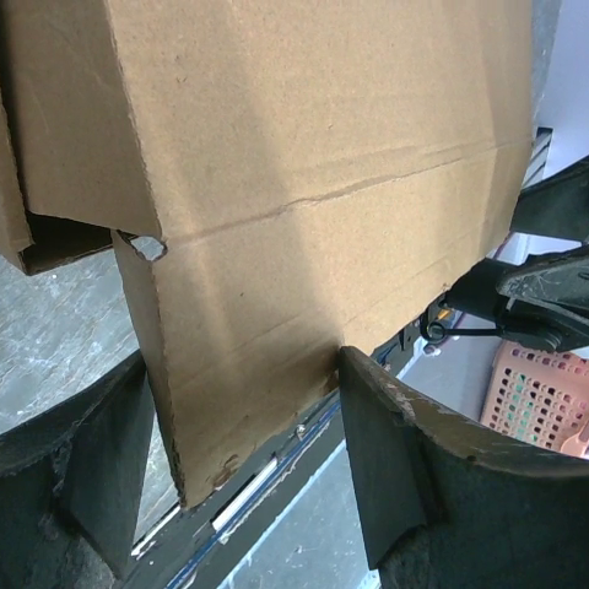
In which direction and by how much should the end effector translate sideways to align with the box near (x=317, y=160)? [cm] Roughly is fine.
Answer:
right 2
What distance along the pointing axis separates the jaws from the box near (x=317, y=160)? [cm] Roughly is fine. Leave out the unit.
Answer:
2
